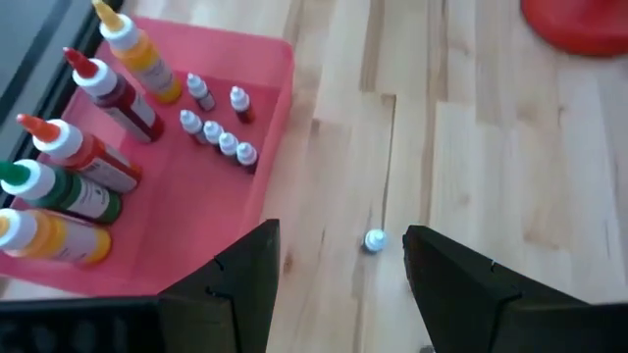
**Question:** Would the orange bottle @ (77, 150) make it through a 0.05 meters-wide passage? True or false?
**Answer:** true

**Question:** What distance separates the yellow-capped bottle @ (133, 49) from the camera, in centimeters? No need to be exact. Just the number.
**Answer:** 28

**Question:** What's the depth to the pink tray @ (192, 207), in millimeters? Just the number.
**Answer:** 316

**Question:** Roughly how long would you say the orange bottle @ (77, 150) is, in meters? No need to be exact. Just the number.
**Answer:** 0.11

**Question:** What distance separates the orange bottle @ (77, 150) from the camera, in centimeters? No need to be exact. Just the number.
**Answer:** 25

